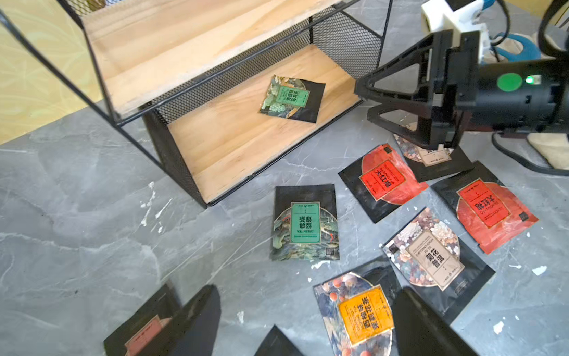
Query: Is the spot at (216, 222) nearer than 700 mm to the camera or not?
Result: yes
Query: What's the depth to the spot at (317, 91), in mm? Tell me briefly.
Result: Close to 363 mm.
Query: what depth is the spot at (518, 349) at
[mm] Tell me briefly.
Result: The depth is 208 mm.
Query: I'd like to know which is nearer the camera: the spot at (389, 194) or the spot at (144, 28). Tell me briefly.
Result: That's the spot at (144, 28).
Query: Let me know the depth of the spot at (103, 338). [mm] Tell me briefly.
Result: Its depth is about 268 mm.
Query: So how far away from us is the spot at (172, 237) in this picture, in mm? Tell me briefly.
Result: Around 308 mm.
